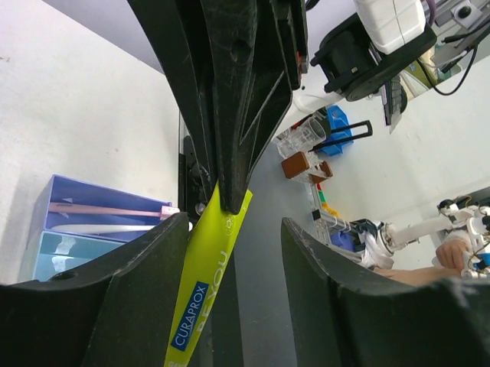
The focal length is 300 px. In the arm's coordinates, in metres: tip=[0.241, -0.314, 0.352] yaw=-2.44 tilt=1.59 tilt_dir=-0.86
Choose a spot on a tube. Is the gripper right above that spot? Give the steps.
Tube: at (205, 290)
Where the gripper would land: (223, 227)
Offset right in the image ≈ 0.004 m
Offset up in the image ≈ -0.027 m
Image right, in the arm's axes = (cos(yaw), sin(yaw)) = (cos(-2.44), sin(-2.44)) = (-0.764, -0.645)
Image up, in the arm's axes = (-sin(yaw), cos(yaw)) = (0.645, -0.764)
Move = offset right × image right + offset up × image up = 0.004 × (-0.764, -0.645) + (-0.027) × (0.645, -0.764) = (-0.020, 0.018) m
Goal = tip + move = (0.241, -0.314) + (-0.020, 0.018) = (0.221, -0.296) m
Distance to move = √((-0.020)² + 0.018²) = 0.027 m
Lined up (within 0.02 m)? 0.027 ≥ 0.02, so no
